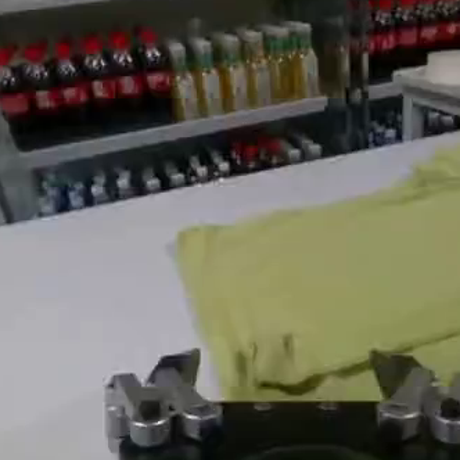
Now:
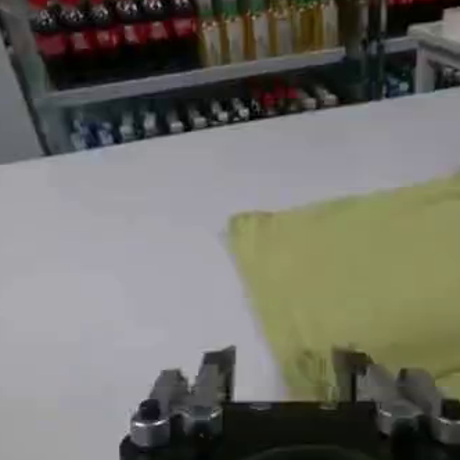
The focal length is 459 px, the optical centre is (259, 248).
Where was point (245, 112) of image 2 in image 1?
[225, 166]
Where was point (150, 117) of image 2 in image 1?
[124, 175]
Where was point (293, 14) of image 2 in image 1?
[271, 64]
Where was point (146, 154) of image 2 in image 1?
[100, 223]
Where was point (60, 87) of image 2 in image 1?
[26, 148]
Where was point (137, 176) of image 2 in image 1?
[86, 252]
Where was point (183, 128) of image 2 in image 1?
[160, 185]
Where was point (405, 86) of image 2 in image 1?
[392, 133]
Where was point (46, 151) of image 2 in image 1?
[7, 218]
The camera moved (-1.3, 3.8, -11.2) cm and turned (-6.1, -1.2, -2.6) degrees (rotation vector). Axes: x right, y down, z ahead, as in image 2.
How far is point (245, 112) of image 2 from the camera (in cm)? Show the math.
Match in image 1: (225, 166)
Lens distortion: small
Corrected for the turn = (225, 166) rotated by (6.1, 1.2, 2.6) degrees = (239, 113)
Shift in x = 239 - 245 = -6 px, too small to triangulate
Depth by eye ≈ 143.7 cm
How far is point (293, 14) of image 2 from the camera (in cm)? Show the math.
Match in image 1: (271, 64)
Lens distortion: small
Corrected for the turn = (271, 64) rotated by (6.1, 1.2, 2.6) degrees = (291, 5)
Shift in y = 5 - 14 = -9 px, too small to triangulate
Depth by eye ≈ 132.9 cm
